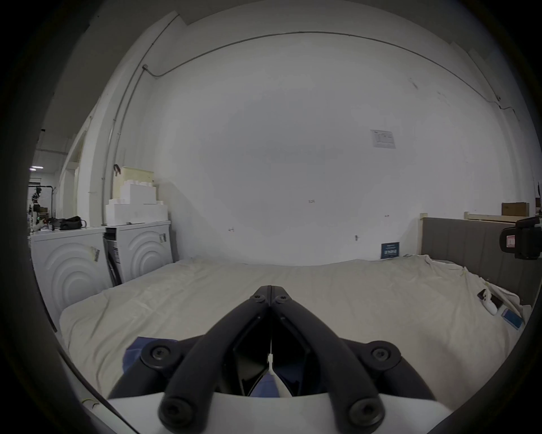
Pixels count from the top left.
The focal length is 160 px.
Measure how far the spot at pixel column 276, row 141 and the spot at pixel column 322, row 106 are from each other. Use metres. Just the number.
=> 0.513
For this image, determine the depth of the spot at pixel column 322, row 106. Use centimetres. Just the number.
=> 110.0
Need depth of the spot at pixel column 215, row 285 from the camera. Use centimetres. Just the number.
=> 77.3
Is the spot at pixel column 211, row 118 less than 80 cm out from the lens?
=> no
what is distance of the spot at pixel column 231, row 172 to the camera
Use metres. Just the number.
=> 1.262
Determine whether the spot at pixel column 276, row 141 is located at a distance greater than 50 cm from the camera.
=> yes
